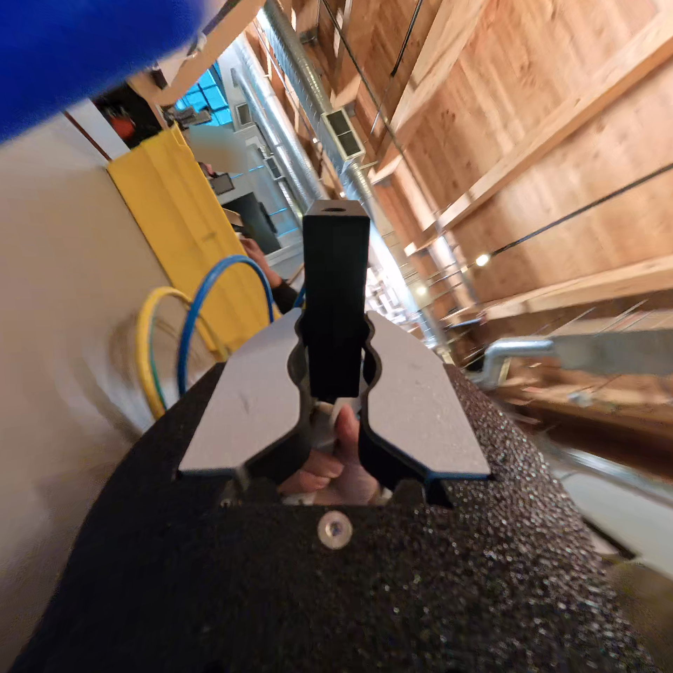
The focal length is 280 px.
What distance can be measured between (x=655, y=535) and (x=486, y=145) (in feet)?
11.975

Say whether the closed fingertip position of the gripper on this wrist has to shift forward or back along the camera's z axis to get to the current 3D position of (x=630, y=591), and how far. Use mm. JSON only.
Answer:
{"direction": "forward", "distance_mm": 107}

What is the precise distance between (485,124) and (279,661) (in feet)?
12.166

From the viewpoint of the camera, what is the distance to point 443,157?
337.2 cm

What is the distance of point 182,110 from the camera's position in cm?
324.6

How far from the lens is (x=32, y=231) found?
0.518 feet

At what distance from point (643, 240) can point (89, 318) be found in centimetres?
316.5

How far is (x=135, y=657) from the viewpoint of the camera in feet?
0.121

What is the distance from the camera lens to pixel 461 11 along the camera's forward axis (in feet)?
7.177

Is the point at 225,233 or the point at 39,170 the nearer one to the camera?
the point at 39,170

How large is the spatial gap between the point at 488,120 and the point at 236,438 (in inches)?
143.99

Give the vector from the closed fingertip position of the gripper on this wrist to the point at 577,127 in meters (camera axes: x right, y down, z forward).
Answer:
(1.767, -1.517, 1.923)

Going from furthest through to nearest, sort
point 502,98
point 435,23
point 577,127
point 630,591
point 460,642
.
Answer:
point 502,98
point 435,23
point 577,127
point 630,591
point 460,642

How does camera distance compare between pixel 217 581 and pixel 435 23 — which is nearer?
pixel 217 581

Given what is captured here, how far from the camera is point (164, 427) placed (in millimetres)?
71

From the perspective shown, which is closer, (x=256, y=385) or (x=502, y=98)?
(x=256, y=385)

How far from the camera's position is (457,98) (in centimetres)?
285.3

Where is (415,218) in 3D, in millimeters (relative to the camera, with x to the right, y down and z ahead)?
(1247, -1866, 4453)

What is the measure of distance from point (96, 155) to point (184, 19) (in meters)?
0.463

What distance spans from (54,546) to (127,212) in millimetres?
368

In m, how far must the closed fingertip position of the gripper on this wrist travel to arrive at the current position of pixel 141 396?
0.134

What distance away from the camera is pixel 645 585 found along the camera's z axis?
25.5 centimetres

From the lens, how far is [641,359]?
1.727 metres

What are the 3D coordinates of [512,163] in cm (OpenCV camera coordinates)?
(143.5, -141.2, 230.0)

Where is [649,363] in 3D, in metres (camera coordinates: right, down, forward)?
(1.888, 0.164, 1.704)

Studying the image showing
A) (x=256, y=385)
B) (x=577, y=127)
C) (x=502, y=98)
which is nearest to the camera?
(x=256, y=385)

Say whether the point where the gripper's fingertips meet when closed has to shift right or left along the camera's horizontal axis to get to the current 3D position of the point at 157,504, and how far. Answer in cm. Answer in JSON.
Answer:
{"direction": "left", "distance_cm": 3.5}
